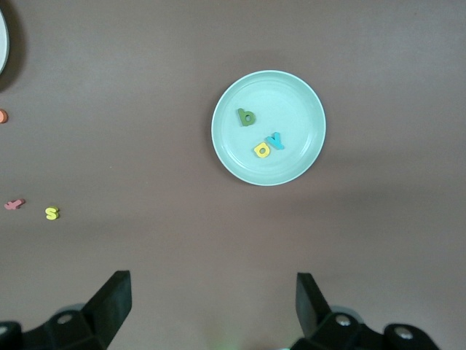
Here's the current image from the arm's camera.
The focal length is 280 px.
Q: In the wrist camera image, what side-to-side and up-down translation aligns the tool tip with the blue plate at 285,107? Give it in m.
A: right by 0.104 / up by 0.141
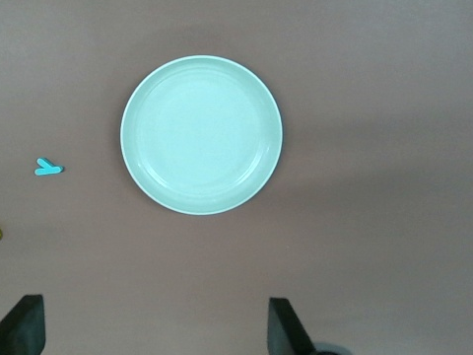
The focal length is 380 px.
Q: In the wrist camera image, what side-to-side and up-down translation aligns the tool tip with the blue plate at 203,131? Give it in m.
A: right by 0.038 / up by 0.067
